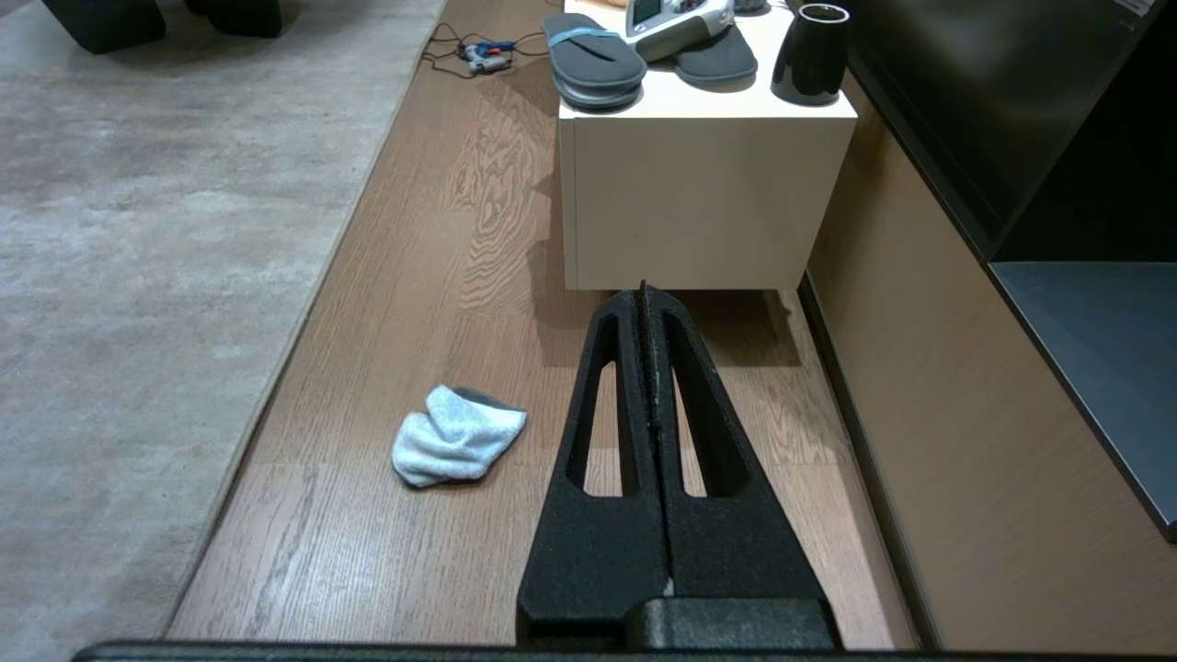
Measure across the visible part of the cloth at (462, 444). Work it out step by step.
Actual span ≈ 12.6 cm
Edge pixels: (424, 413), (489, 466)
Apparent span = sqrt((489 - 424)^2 + (466 - 413)^2) = 84 px
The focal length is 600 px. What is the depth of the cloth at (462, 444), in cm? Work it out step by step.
Distance from the camera = focal length * actual span / apparent span = 600 * 12.6 / 84 = 90.0 cm
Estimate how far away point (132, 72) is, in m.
1.705
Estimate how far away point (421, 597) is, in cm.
73.1
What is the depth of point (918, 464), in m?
0.717
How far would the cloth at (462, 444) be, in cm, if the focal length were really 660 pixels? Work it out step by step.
Distance from the camera = focal length * actual span / apparent span = 660 * 12.6 / 84 = 99.0 cm
